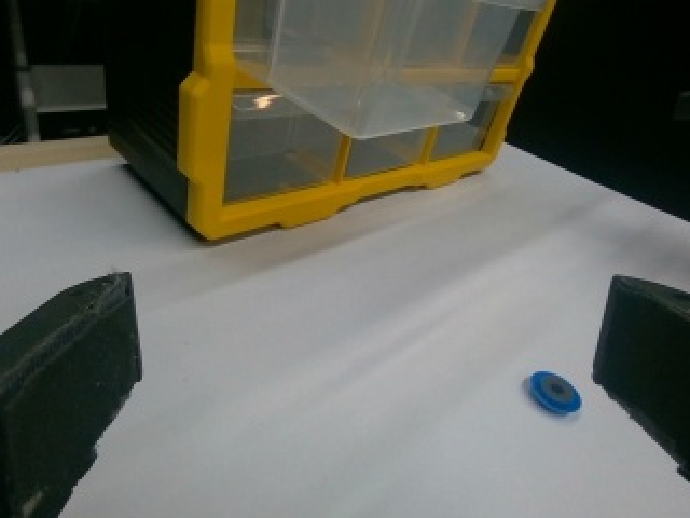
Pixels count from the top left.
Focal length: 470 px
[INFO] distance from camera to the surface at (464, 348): 0.299 meters
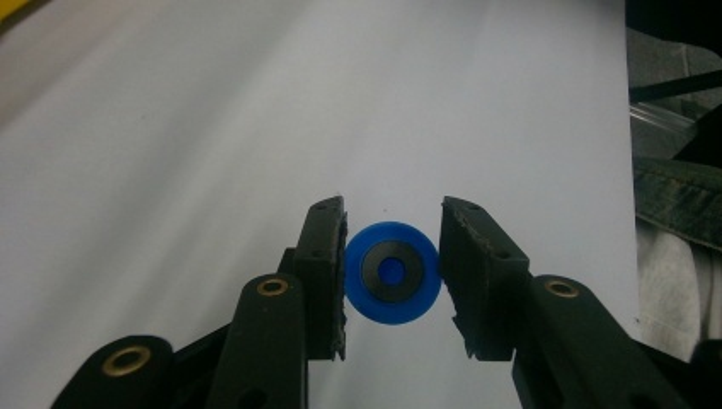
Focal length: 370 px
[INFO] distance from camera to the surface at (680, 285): 0.256 meters
